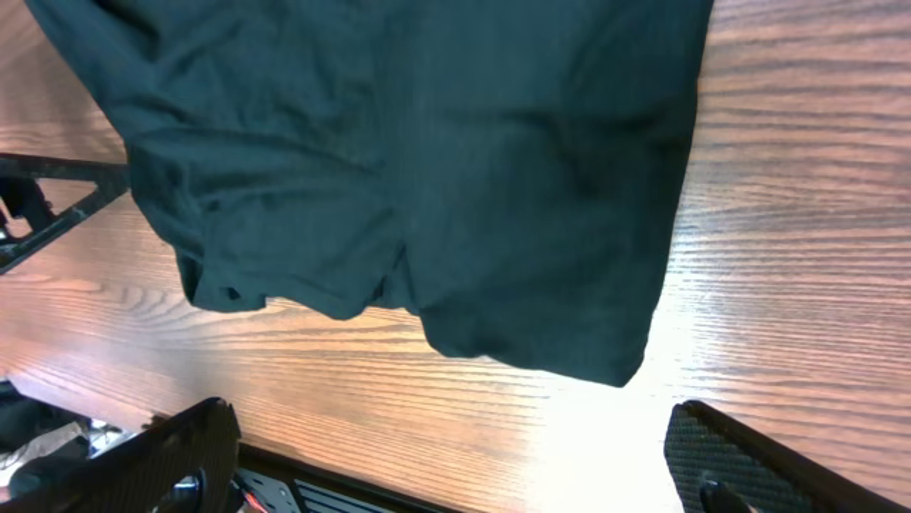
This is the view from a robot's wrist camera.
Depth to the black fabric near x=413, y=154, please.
Around 22.9 centimetres.
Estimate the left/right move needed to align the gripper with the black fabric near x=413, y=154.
Just about 2.0 centimetres left.
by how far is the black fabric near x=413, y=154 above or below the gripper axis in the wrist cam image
Jog 2.1 centimetres up.
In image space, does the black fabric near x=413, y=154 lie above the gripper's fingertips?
Yes.
